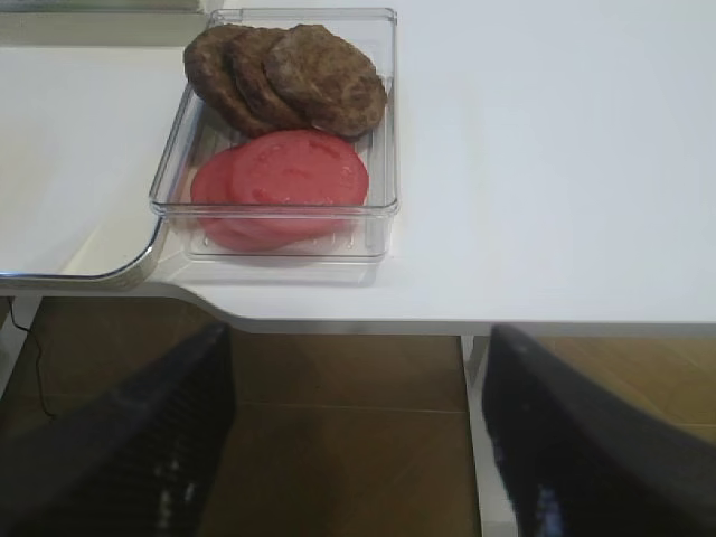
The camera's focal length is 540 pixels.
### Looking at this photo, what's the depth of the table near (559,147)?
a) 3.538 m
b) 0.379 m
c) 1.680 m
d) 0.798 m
b

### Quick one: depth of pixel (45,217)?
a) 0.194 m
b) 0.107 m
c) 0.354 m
c

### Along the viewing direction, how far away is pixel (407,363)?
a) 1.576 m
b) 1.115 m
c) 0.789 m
b

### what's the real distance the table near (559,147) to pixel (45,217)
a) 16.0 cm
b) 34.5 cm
b

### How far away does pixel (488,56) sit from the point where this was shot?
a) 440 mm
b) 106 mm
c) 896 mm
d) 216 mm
a

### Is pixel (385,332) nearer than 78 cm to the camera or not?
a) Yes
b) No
a

